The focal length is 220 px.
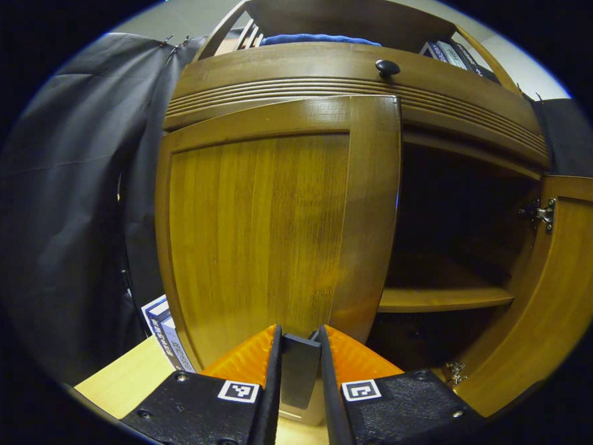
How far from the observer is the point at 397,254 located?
42.8cm

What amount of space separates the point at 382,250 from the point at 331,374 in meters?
0.090

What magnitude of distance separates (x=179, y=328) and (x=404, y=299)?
32.9 cm

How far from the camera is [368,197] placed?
12.9 cm

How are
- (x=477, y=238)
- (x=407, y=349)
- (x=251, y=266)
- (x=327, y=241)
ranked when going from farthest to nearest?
(x=407, y=349), (x=477, y=238), (x=251, y=266), (x=327, y=241)

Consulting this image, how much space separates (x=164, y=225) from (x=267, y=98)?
202 mm

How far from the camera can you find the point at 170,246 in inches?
8.92

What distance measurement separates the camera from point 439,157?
0.670 ft

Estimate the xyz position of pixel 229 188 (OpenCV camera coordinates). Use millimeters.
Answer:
(-59, -34, 179)

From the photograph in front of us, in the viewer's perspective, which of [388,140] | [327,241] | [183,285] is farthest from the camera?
[183,285]

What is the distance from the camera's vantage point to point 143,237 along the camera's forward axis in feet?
1.818

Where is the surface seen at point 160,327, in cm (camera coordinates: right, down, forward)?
(-25.4, 21.7, 28.7)

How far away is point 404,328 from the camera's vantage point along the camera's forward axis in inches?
19.51

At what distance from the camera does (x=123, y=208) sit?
1.680 feet

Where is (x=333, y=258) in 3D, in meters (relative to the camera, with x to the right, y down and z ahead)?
(0.026, 0.028, 0.145)

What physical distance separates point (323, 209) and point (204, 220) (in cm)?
12.1

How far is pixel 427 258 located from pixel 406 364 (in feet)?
1.018

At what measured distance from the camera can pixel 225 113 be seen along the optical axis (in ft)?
0.634

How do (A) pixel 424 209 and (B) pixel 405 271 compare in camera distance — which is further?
(A) pixel 424 209

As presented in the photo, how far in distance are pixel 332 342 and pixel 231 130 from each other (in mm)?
203

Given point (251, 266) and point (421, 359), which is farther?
point (421, 359)

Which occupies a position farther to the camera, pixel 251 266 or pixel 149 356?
pixel 149 356

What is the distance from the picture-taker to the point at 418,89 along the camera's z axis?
6.00 inches
